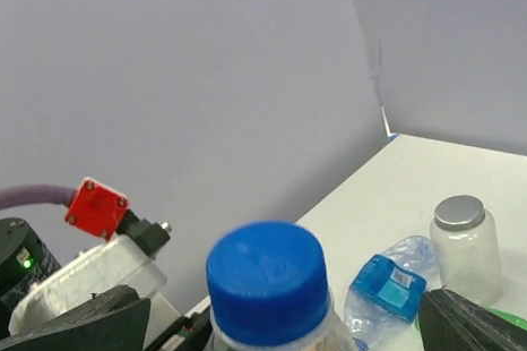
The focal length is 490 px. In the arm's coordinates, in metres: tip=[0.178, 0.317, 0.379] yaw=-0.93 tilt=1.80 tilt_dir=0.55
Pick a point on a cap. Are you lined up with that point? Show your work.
Cap: at (266, 282)
Where the gripper would land if lowered straight down: below the picture
Error right in the picture ≈ 0.006 m
Error up in the picture ≈ -0.024 m (measured in the arm's xy plane; from this camera angle, the point appears above the landing spot)
Picture right, in the arm's axes = (cos(yaw), sin(yaw)) = (cos(-0.93), sin(-0.93)) = (0.598, -0.802)
Picture up, in the arm's axes = (-sin(yaw), cos(yaw)) = (0.802, 0.598)
Move = error right × picture right + error up × picture up = 0.006 × (0.598, -0.802) + (-0.024) × (0.802, 0.598) = (-0.016, -0.019) m
New position = tip + move = (0.178, 0.317) + (-0.016, -0.019) = (0.162, 0.298) m
Length of the move = √((-0.016)² + (-0.019)²) = 0.025 m
Lined up (within 0.02 m)? 0.025 ≥ 0.02, so no
